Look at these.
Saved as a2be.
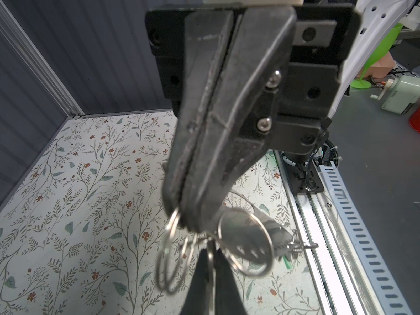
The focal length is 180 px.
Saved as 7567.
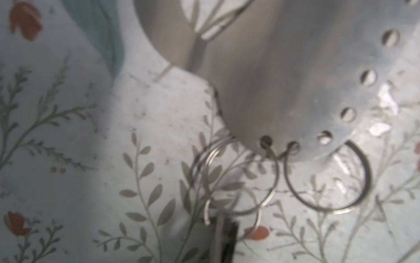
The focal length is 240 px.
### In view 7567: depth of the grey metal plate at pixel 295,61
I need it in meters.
0.07

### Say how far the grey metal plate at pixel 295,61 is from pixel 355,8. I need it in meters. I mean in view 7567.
0.02

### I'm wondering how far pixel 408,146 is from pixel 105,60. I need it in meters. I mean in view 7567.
0.10

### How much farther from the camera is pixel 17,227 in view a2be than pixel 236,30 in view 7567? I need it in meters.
0.34

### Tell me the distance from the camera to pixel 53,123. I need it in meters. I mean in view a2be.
0.64

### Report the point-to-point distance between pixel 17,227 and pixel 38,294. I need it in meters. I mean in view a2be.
0.18

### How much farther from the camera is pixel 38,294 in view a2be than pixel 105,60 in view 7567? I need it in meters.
0.25

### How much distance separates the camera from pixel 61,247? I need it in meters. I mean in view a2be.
0.38

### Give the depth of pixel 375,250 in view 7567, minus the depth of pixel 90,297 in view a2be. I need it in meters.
-0.23

